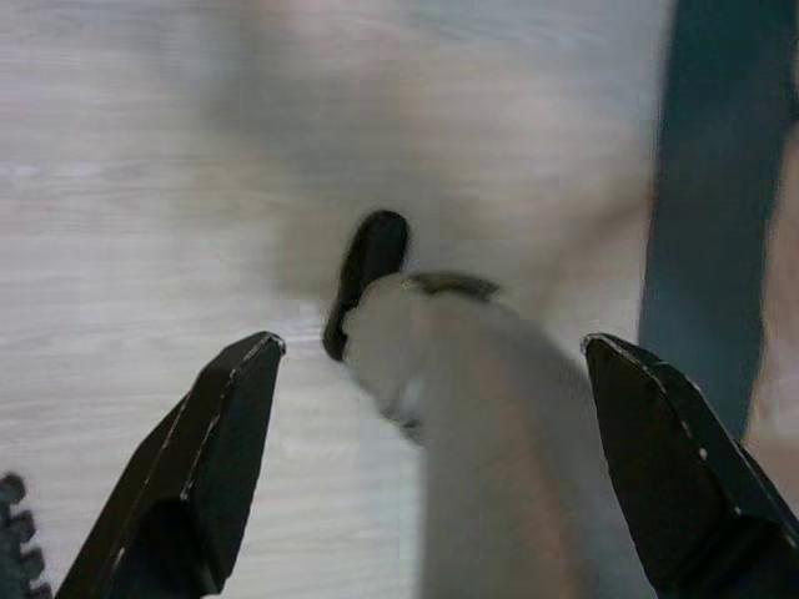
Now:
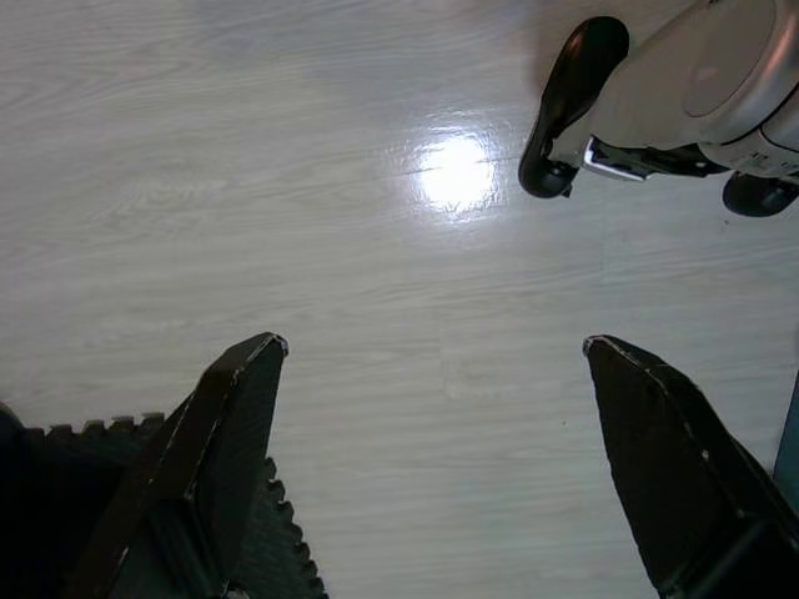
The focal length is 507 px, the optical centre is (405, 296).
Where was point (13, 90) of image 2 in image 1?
out of view
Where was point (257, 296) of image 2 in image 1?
[58, 296]
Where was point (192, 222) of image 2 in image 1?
out of view
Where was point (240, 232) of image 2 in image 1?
[48, 216]
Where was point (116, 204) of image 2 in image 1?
out of view
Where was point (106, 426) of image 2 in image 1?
out of view
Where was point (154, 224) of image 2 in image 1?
out of view
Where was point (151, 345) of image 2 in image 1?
out of view
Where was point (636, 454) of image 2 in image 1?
on the gripper
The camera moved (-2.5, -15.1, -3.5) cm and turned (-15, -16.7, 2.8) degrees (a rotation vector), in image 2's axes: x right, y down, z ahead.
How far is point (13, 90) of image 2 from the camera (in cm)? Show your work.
In image 1: out of view, so can't triangulate
Depth: about 60.3 cm
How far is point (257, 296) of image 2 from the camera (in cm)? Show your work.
In image 1: (58, 296)
Lens distortion: small
Corrected for the turn = (58, 296) rotated by (15, 16.7, -2.8) degrees = (235, 181)
Parallax in y = 181 - 296 = -115 px
Pixels from centre = 181 - 296 = -115 px
Depth = (focal length * move down - pixels from centre * move ahead) / parallax = (507 * (-15.1) - (-115) * (-3.5)) / (-115) = (-7655.7 - 402.5) / (-115) = -8058.2 / (-115) = 70.1 cm
